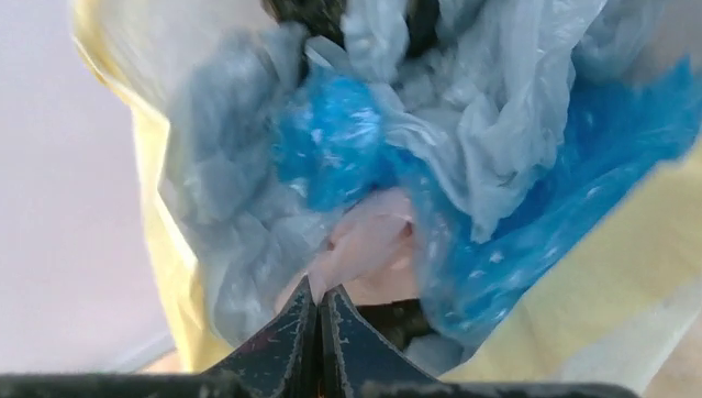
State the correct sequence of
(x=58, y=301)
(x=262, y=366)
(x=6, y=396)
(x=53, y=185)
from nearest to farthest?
(x=6, y=396)
(x=262, y=366)
(x=53, y=185)
(x=58, y=301)

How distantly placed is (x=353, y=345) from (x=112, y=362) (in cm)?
74.1

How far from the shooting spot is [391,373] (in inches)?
3.09

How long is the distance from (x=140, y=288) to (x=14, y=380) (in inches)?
24.25

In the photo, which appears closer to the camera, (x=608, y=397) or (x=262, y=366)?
(x=608, y=397)

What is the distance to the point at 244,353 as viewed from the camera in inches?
3.32

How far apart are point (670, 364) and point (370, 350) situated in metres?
0.481

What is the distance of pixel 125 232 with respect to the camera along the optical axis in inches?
19.90

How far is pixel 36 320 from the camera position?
55.8cm

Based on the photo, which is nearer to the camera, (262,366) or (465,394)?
(465,394)

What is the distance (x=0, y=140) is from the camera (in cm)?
37.7

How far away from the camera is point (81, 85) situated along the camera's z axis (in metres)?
0.371

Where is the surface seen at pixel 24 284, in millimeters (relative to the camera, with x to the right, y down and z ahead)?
(-362, 94, 505)

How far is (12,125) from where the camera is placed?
0.373m

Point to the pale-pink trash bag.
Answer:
[367,241]

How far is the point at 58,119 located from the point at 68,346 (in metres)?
0.391

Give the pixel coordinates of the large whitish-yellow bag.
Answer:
(659, 271)

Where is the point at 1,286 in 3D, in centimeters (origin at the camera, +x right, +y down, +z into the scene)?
(-38.0, 9.5, 49.3)

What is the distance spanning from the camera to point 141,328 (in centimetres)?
66.0
